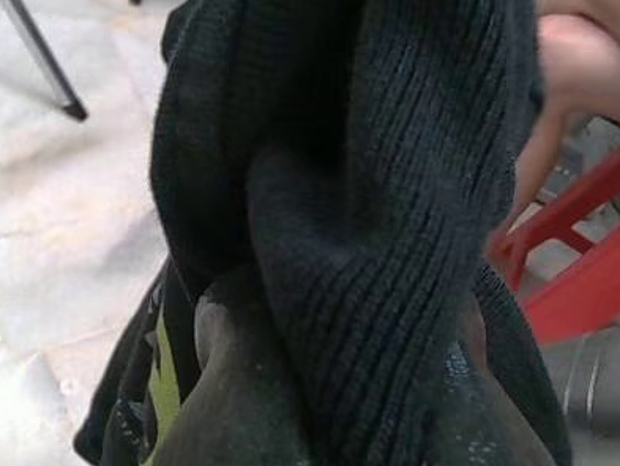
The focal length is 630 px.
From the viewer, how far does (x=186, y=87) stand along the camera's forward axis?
8.1cm

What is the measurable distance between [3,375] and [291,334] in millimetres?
818

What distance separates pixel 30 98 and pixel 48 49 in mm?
99

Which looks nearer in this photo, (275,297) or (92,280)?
(275,297)

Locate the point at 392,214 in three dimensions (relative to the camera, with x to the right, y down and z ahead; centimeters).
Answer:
(0.8, -0.2, 6.0)

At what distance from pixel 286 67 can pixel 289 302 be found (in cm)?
3.1

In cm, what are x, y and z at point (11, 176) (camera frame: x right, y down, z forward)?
(-44.9, -8.5, 93.4)

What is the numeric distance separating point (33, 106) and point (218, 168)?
41.63 inches

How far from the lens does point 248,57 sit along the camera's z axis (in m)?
0.08

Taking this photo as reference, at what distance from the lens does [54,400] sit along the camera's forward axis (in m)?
0.77

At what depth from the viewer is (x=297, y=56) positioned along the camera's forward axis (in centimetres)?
7.6

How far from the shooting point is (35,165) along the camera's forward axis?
37.80 inches

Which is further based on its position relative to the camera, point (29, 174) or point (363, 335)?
point (29, 174)

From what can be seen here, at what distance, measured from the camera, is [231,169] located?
8.3 centimetres

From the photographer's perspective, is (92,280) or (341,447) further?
(92,280)

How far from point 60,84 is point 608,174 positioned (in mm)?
851

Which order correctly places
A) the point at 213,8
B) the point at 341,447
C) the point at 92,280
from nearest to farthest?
the point at 341,447 < the point at 213,8 < the point at 92,280

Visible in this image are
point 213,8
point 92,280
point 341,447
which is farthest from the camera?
point 92,280

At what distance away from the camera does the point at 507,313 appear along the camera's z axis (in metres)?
0.11

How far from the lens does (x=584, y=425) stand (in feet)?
1.09

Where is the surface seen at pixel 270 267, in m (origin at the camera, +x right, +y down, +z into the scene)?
(-0.004, 0.004, 0.064)

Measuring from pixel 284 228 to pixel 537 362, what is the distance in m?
0.07

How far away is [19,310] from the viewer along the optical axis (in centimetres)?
82.0
